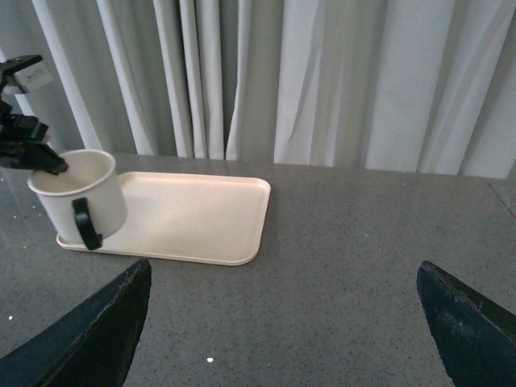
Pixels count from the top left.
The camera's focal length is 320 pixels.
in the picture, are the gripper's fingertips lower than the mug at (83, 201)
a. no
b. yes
b
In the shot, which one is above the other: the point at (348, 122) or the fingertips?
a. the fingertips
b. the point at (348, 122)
b
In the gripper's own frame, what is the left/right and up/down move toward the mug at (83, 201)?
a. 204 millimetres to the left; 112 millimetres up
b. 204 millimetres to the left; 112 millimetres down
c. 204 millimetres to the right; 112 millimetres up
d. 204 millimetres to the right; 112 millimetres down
b
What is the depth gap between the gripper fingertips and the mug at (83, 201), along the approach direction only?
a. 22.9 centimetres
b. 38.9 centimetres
a
